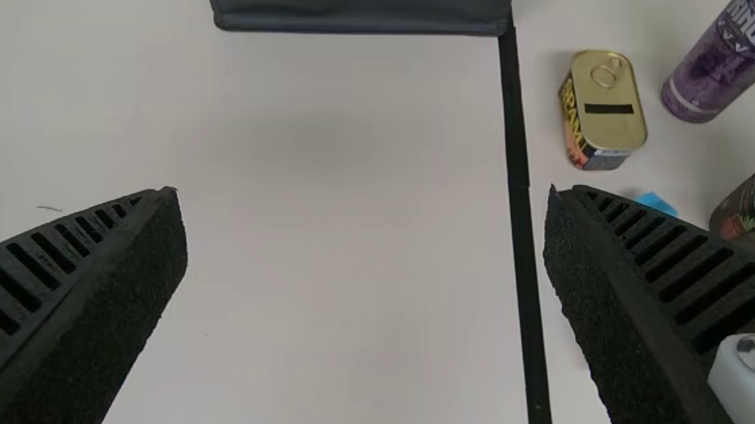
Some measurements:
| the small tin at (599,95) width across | 6.4 centimeters |
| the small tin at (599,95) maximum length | 10.9 centimeters |
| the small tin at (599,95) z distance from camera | 46.2 centimeters |
